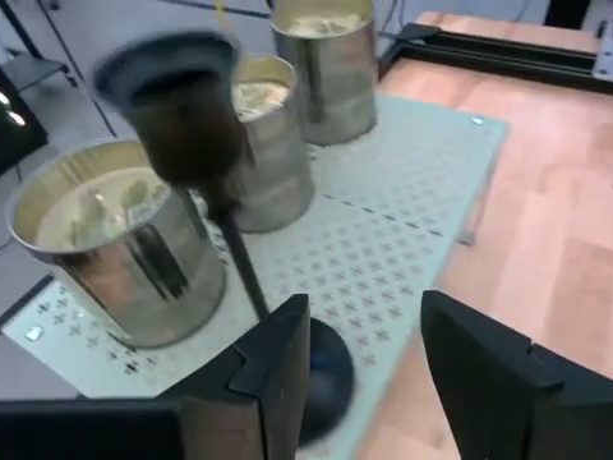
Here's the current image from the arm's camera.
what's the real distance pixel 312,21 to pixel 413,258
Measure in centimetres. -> Somewhere around 18.9 cm.
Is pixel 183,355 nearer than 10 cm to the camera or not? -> no
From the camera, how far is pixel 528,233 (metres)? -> Pixel 528,233 sits about 0.420 m away.
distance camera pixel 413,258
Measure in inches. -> It's 9.8 in away.
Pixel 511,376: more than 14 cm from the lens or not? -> no
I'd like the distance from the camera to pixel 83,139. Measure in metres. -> I'd say 2.060 m.
